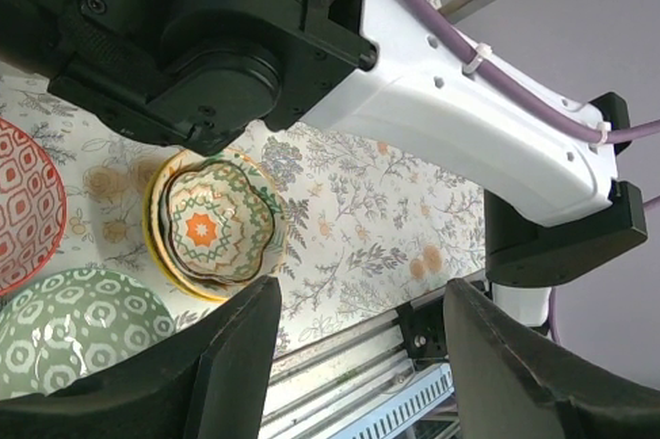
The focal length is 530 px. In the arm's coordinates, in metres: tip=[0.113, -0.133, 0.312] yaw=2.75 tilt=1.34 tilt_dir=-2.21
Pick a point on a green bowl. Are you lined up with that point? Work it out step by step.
Green bowl: pixel (81, 319)
Spot straight below the gripper: (39, 357)
Offset right in the image ≈ 0.020 m
Offset up in the image ≈ 0.028 m
Image right, in the arm's axes = (cos(yaw), sin(yaw)) = (cos(2.75), sin(2.75)) = (-0.924, 0.382)
Image up, in the arm's axes = (-sin(yaw), cos(yaw)) = (-0.382, -0.924)
Move = offset right · image right + offset up · image up = 0.020 · (-0.924, 0.382) + 0.028 · (-0.382, -0.924) = (-0.029, -0.018) m
Target = tip + move = (0.113, -0.133) + (-0.029, -0.018) = (0.084, -0.151) m
Distance to move = √((-0.029)² + (-0.018)²) = 0.034 m
Lined up (within 0.02 m)? 0.034 ≥ 0.02, so no
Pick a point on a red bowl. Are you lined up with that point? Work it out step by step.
Red bowl: pixel (0, 194)
Spot straight below the gripper: (39, 357)
Offset right in the image ≈ -0.043 m
Offset up in the image ≈ 0.100 m
Image right, in the arm's axes = (cos(yaw), sin(yaw)) = (cos(2.75), sin(2.75)) = (-0.924, 0.382)
Image up, in the arm's axes = (-sin(yaw), cos(yaw)) = (-0.382, -0.924)
Move = offset right · image right + offset up · image up = -0.043 · (-0.924, 0.382) + 0.100 · (-0.382, -0.924) = (0.002, -0.109) m
Target = tip + move = (0.113, -0.133) + (0.002, -0.109) = (0.115, -0.242) m
Distance to move = √(0.002² + (-0.109)²) = 0.109 m
Lined up (within 0.02 m)? 0.109 ≥ 0.02, so no
